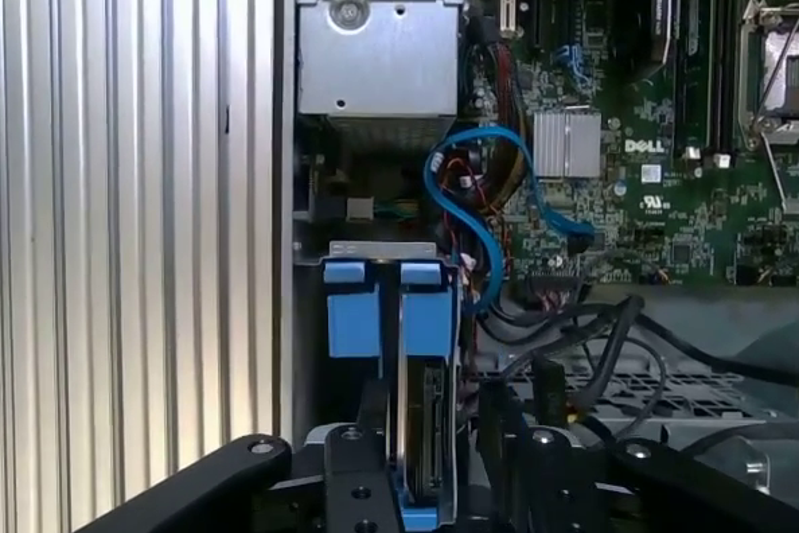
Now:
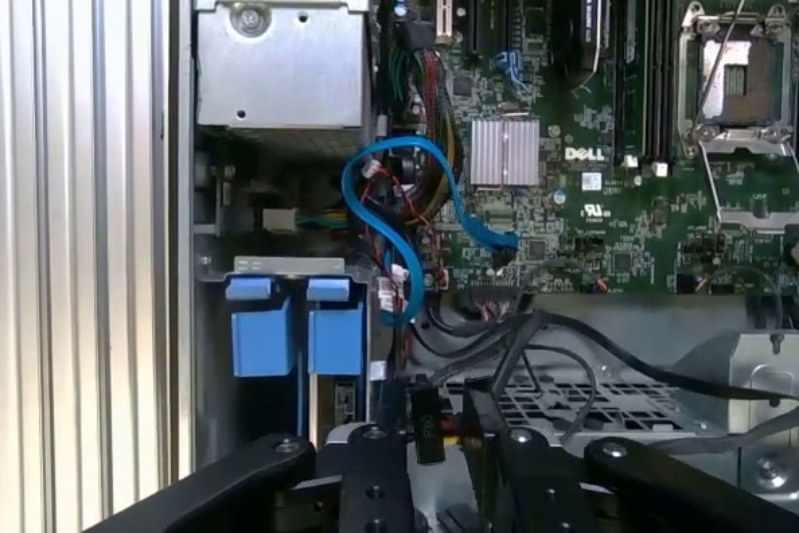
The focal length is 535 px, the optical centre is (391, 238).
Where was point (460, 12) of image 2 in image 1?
[523, 7]
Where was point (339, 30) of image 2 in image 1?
[435, 22]
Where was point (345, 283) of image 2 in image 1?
[436, 267]
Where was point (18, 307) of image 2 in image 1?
[90, 296]
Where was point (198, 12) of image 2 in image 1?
[300, 6]
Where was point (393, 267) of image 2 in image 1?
[462, 256]
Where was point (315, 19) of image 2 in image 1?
[412, 12]
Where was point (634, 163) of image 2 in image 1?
[696, 155]
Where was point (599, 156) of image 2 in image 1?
[659, 148]
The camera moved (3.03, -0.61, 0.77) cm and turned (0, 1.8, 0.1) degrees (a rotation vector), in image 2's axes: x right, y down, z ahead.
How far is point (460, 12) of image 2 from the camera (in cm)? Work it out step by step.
Same point in image 1: (523, 7)
Lens distortion: small
Corrected for the turn = (523, 7) rotated by (0, -1.8, -0.1) degrees = (505, 8)
Disparity in x = 505 - 460 = 45 px
Pixels from centre = 505 - 391 = 114 px
Depth = (focal length · move right - pixels from centre · move ahead) / disparity = (535 · 3.03 - 114 · 0.77) / 45 = (1621.05 - 87.78) / 45 = 1533.27 / 45 = 34.1 cm
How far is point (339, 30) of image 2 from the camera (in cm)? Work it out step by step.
Same point in image 1: (435, 22)
Lens distortion: small
Corrected for the turn = (435, 22) rotated by (0, -1.8, -0.1) degrees = (418, 22)
Disparity in x = 418 - 339 = 79 px
Pixels from centre = 418 - 391 = 27 px
Depth = (focal length · move right - pixels from centre · move ahead) / disparity = (535 · 3.03 - 27 · 0.77) / 79 = (1621.05 - 20.79) / 79 = 1600.26 / 79 = 20.3 cm
